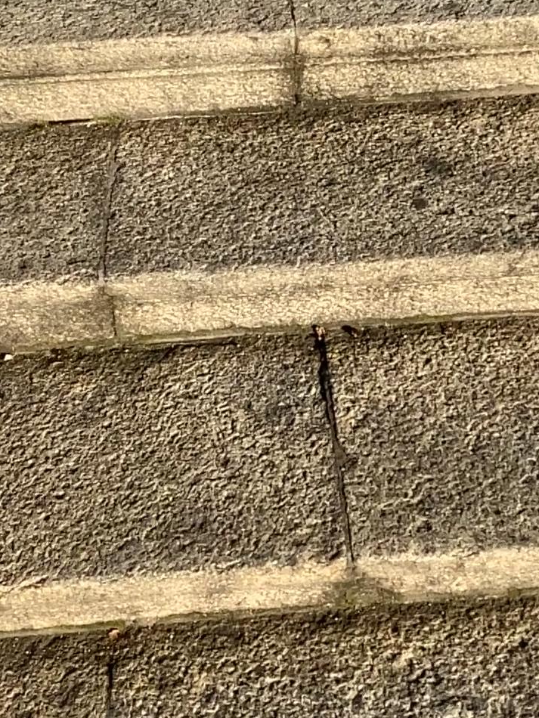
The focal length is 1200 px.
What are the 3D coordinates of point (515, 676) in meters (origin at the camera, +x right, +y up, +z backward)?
(0.26, -0.33, -1.30)

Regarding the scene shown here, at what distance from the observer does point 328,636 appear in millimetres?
1343

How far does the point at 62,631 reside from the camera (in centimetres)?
129

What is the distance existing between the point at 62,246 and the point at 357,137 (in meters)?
0.42

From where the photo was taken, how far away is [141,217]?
1.47 m

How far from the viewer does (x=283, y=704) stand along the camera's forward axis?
50.5 inches

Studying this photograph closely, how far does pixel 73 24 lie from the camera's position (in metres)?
1.58

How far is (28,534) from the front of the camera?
128cm

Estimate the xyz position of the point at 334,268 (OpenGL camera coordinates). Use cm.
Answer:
(8, 10, -138)

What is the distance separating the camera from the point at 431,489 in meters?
1.32

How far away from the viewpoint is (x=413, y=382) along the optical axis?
1444 mm

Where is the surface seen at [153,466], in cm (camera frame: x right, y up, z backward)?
(-13, -12, -136)

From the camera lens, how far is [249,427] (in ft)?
4.59
